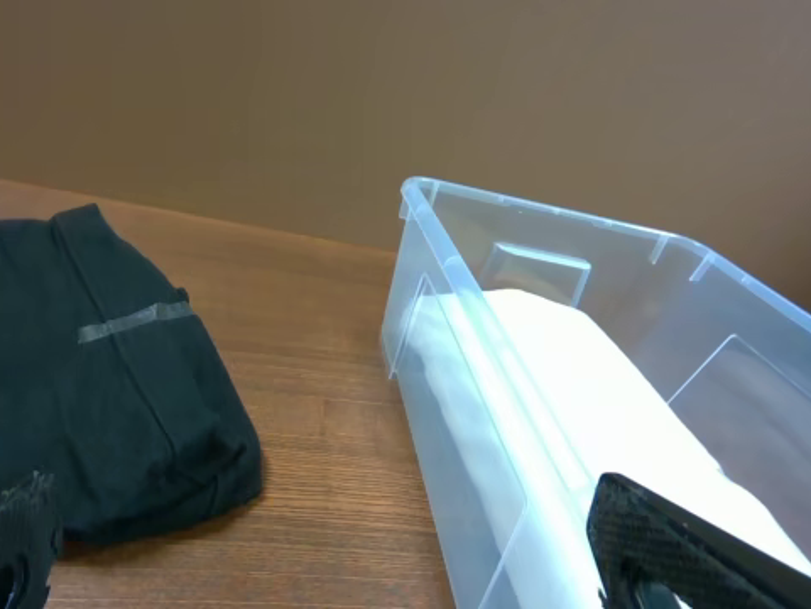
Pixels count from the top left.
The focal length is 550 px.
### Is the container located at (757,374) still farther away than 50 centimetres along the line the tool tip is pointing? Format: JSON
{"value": false}

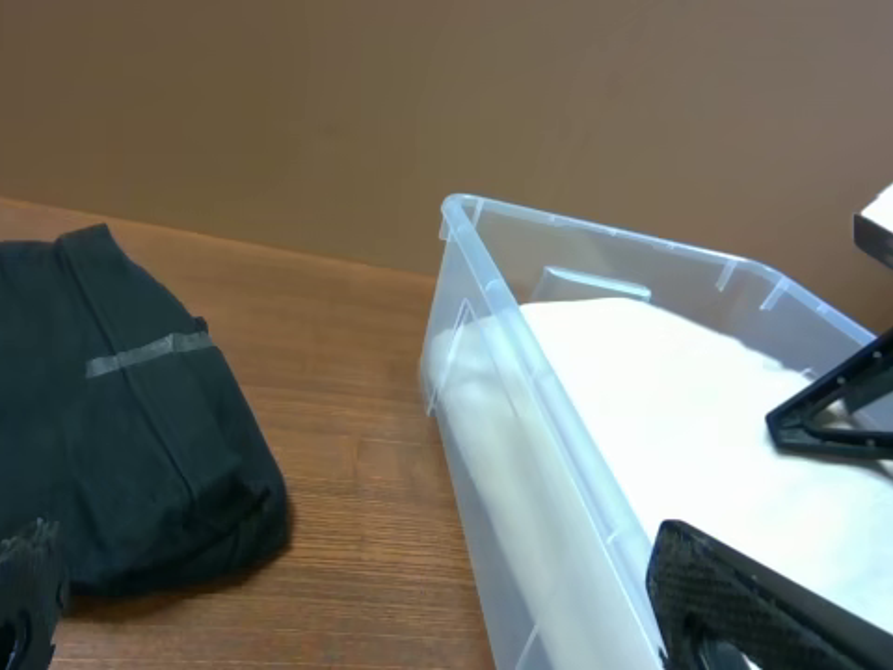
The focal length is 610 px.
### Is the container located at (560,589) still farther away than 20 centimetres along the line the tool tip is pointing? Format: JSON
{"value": false}

